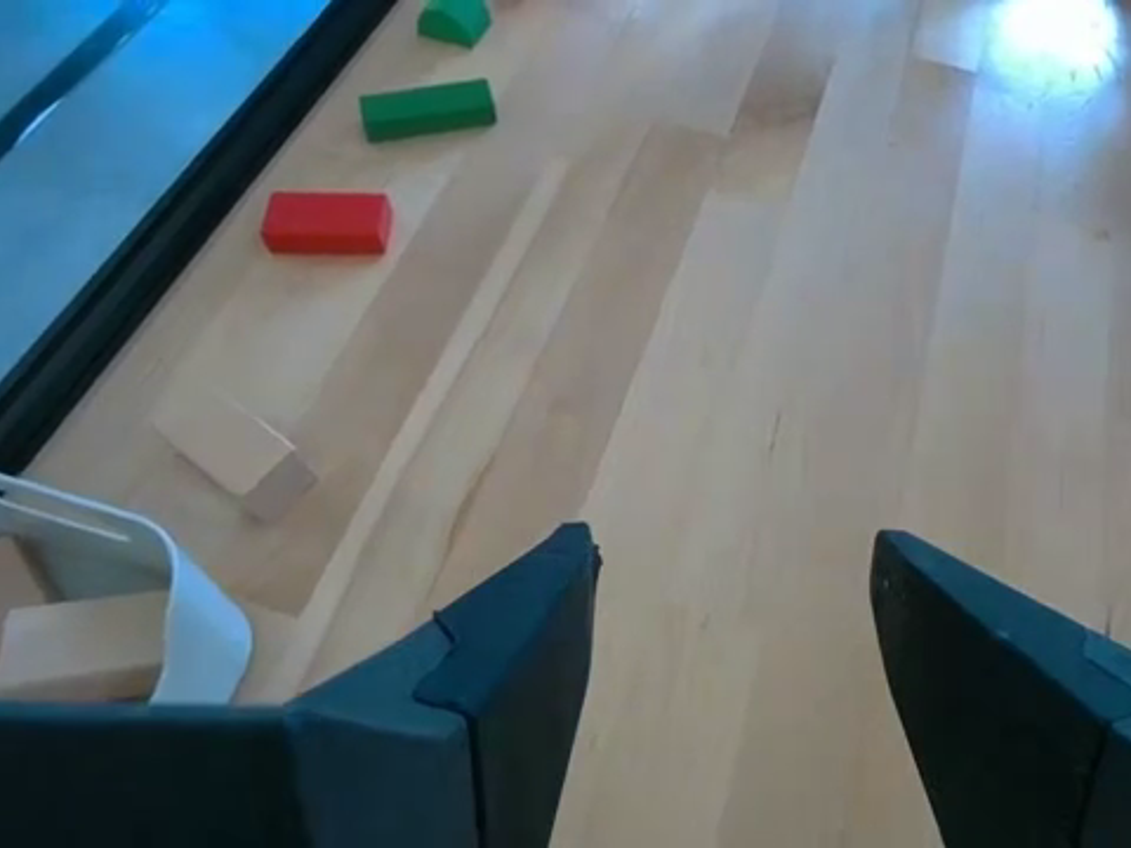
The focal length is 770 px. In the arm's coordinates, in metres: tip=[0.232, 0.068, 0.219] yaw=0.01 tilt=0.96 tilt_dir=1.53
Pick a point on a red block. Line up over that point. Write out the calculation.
Red block: pixel (321, 222)
Spot straight below the gripper: (650, 814)
Offset right in the image ≈ -0.179 m
Offset up in the image ≈ 0.270 m
Image right, in the arm's axes = (cos(yaw), sin(yaw)) = (cos(0.01), sin(0.01)) = (1.000, 0.010)
Image up, in the arm's axes = (-sin(yaw), cos(yaw)) = (-0.010, 1.000)
Move = offset right * image right + offset up * image up = -0.179 * (1.000, 0.010) + 0.270 * (-0.010, 1.000) = (-0.182, 0.268) m
Target = tip + move = (0.232, 0.068) + (-0.182, 0.268) = (0.050, 0.336) m
Distance to move = sqrt((-0.182)^2 + 0.268^2) = 0.324 m
Lined up already (within 0.02 m)? 0.324 >= 0.02, so no
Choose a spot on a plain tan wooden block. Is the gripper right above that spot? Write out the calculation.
Plain tan wooden block: pixel (217, 434)
Spot straight below the gripper: (650, 814)
Offset right in the image ≈ -0.188 m
Offset up in the image ≈ 0.136 m
Image right, in the arm's axes = (cos(yaw), sin(yaw)) = (cos(0.01), sin(0.01)) = (1.000, 0.010)
Image up, in the arm's axes = (-sin(yaw), cos(yaw)) = (-0.010, 1.000)
Move = offset right * image right + offset up * image up = -0.188 * (1.000, 0.010) + 0.136 * (-0.010, 1.000) = (-0.189, 0.134) m
Target = tip + move = (0.232, 0.068) + (-0.189, 0.134) = (0.043, 0.202) m
Distance to move = sqrt((-0.189)^2 + 0.134^2) = 0.232 m
Lined up (within 0.02 m)? 0.232 >= 0.02, so no
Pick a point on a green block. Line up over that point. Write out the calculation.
Green block: pixel (448, 107)
Spot straight below the gripper: (650, 814)
Offset right in the image ≈ -0.127 m
Offset up in the image ≈ 0.364 m
Image right, in the arm's axes = (cos(yaw), sin(yaw)) = (cos(0.01), sin(0.01)) = (1.000, 0.010)
Image up, in the arm's axes = (-sin(yaw), cos(yaw)) = (-0.010, 1.000)
Move = offset right * image right + offset up * image up = -0.127 * (1.000, 0.010) + 0.364 * (-0.010, 1.000) = (-0.131, 0.363) m
Target = tip + move = (0.232, 0.068) + (-0.131, 0.363) = (0.101, 0.431) m
Distance to move = sqrt((-0.131)^2 + 0.363^2) = 0.386 m
Lined up already (within 0.02 m)? 0.386 >= 0.02, so no
